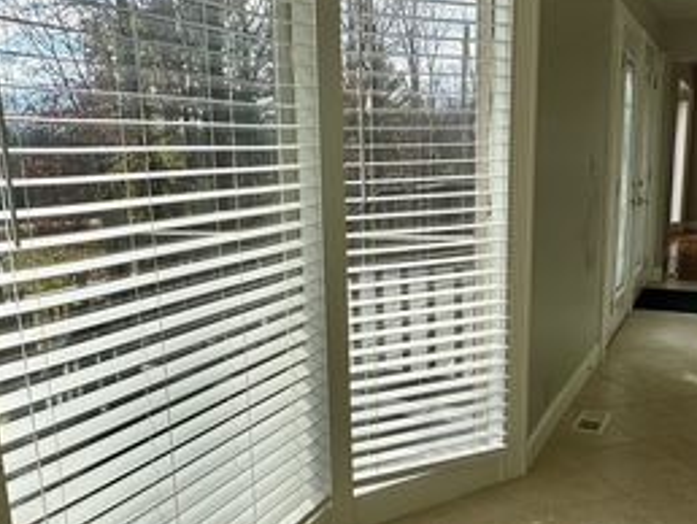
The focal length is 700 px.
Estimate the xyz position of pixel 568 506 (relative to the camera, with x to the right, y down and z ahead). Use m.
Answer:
(0.78, 0.88, 2.45)

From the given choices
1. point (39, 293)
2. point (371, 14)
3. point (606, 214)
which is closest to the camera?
point (39, 293)

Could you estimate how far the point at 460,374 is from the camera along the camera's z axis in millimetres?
2456

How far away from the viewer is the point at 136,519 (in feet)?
4.75

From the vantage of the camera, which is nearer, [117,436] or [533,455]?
[117,436]

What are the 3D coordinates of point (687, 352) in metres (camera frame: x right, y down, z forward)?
(2.11, 0.58, 4.35)

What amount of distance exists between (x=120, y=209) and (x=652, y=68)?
507 cm

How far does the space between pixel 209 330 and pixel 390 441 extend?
3.11 ft

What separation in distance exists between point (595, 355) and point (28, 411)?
3446 mm

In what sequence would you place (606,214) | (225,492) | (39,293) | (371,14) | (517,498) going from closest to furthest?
(39,293)
(225,492)
(371,14)
(517,498)
(606,214)

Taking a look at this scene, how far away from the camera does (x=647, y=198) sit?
5.79 metres

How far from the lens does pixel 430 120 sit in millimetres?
2227

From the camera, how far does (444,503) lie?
8.11 feet

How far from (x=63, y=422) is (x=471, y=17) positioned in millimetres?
1742

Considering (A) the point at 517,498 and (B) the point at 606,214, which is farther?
(B) the point at 606,214

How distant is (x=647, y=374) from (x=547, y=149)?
1872 millimetres

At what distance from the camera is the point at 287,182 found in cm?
191

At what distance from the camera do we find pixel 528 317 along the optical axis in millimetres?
2567

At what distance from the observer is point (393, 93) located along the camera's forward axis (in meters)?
2.13

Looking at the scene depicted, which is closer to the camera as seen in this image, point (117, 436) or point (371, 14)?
point (117, 436)

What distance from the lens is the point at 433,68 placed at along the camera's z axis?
7.26 ft

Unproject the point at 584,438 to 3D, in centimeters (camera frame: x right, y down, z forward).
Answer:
(104, 79, 305)

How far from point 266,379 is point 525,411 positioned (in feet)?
4.07
